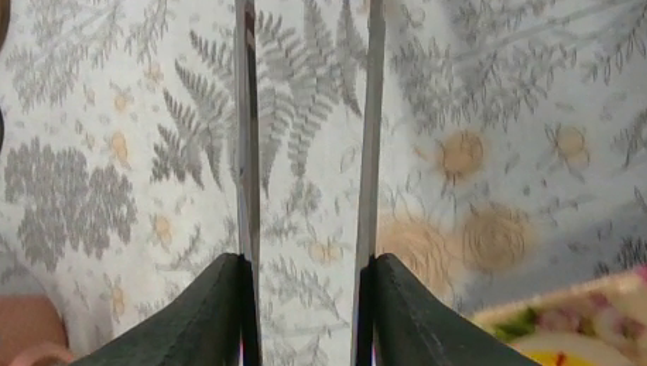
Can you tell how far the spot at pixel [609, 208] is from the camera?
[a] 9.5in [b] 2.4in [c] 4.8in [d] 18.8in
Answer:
[a] 9.5in
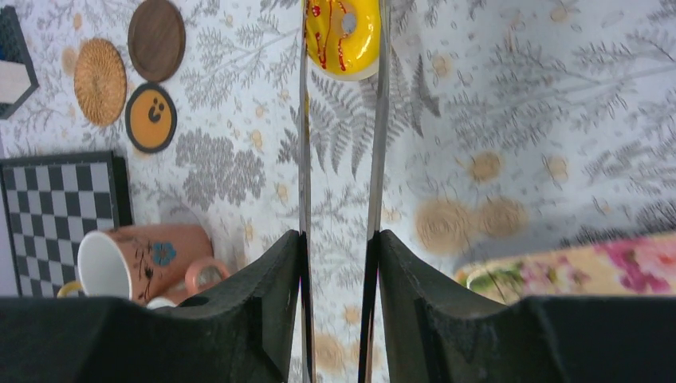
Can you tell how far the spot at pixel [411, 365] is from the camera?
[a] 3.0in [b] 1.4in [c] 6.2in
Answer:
[a] 3.0in
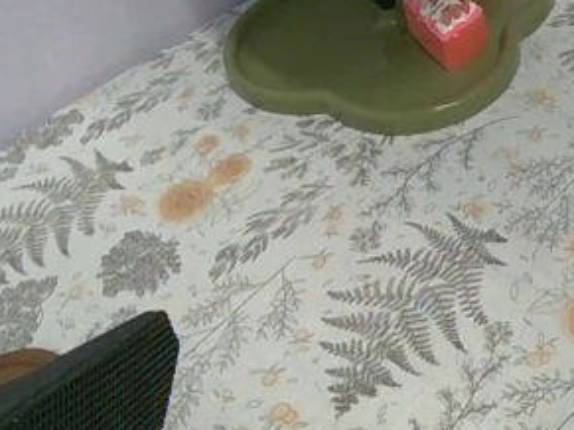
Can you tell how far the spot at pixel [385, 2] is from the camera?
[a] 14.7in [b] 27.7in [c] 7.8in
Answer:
[b] 27.7in
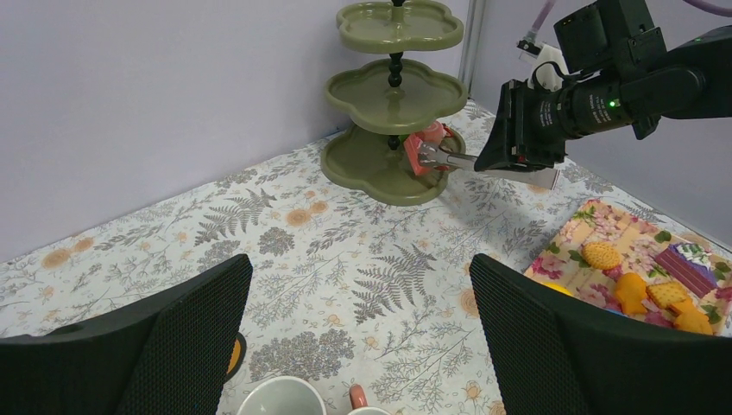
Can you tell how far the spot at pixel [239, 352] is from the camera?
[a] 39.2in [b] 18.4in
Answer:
[b] 18.4in
